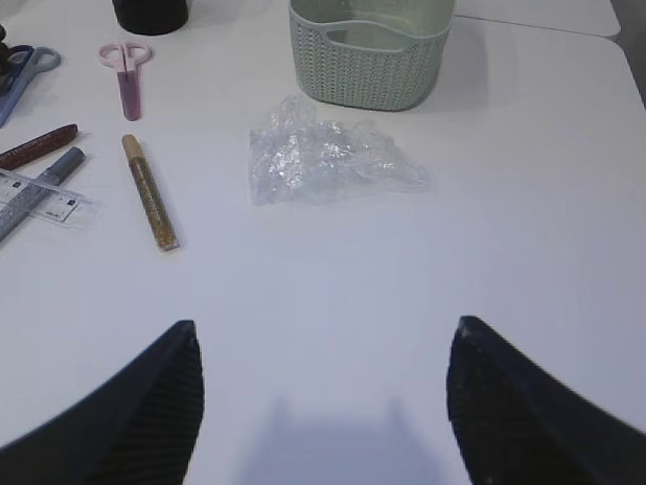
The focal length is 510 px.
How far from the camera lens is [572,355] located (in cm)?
37.0

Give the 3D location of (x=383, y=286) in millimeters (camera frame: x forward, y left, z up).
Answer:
(395, -46, -34)

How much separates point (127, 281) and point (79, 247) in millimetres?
51

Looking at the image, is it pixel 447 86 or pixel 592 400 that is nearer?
pixel 592 400

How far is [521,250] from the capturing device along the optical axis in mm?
422

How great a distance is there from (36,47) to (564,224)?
21.90 inches

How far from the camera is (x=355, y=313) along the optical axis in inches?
14.97

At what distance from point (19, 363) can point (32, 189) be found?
144 millimetres

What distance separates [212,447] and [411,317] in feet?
0.53

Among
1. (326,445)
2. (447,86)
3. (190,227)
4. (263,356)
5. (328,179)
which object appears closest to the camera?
(326,445)

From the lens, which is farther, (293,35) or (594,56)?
(594,56)

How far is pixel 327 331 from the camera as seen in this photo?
37.0 centimetres

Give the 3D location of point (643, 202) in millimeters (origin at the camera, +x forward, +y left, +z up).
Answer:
(461, -288, 36)

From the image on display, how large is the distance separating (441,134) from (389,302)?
201 mm

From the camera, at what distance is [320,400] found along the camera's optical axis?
1.120ft

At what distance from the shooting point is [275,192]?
444mm

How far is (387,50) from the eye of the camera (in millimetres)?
443

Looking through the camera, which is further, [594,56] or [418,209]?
[594,56]

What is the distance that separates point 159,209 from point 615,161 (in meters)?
0.42

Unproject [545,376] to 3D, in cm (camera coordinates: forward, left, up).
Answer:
(9.0, -3.9, -2.3)

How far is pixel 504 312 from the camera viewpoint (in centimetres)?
38.7

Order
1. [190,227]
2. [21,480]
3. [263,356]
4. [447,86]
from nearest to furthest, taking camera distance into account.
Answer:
[21,480], [263,356], [190,227], [447,86]

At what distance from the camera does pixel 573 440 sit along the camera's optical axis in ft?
0.23
